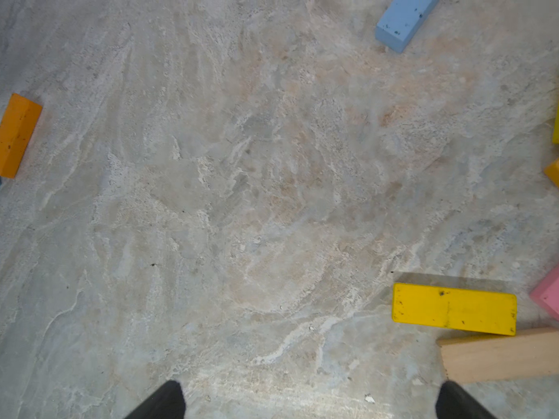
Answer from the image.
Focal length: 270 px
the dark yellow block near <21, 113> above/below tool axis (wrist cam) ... 7cm up
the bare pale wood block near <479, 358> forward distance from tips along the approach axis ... 9cm
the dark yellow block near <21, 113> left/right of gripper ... left
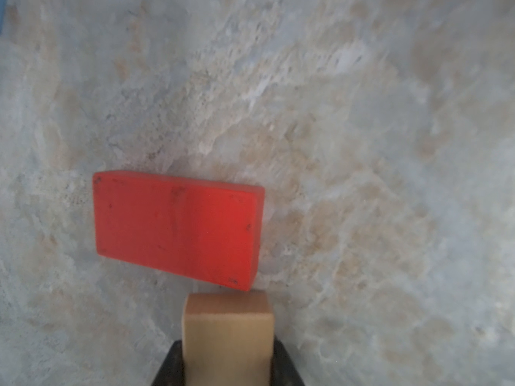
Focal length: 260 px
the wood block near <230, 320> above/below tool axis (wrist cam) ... 2cm up
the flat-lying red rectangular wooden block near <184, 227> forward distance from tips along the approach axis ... 1cm
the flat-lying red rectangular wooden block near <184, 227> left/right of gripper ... left
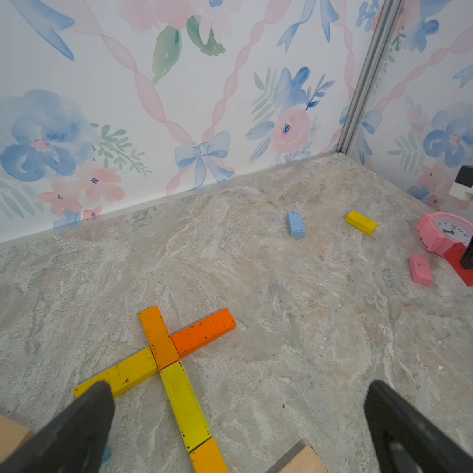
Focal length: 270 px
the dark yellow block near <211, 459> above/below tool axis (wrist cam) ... 23cm down
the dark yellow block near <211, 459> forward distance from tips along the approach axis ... 9cm
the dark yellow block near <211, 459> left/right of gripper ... left
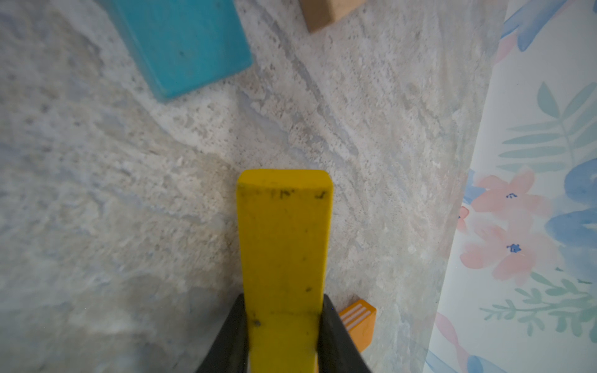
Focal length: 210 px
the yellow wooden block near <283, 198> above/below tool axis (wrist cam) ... 6cm up
